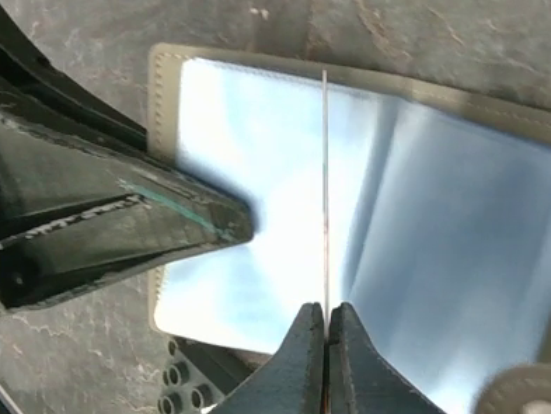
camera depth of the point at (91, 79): 32.0 cm
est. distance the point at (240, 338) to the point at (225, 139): 6.6 cm
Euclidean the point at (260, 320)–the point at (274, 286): 1.3 cm
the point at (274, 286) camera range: 19.3 cm
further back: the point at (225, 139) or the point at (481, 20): the point at (225, 139)
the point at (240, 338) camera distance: 20.3 cm
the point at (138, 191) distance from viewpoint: 18.8 cm
